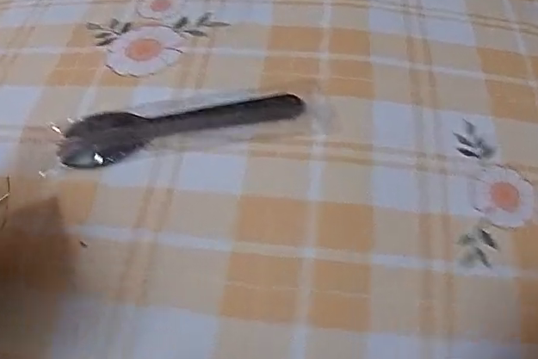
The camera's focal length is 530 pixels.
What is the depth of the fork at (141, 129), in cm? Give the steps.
Physical span ≈ 10.4 cm
Edge pixels: (56, 151), (289, 93)
Apparent span = √((289 − 56)² + (151 − 93)²) = 240 px
Distance = focal length × physical span / apparent span = 530 × 10.4 / 240 = 23.0 cm
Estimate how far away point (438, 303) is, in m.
0.169
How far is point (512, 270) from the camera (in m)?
0.172
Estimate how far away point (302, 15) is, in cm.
25.5
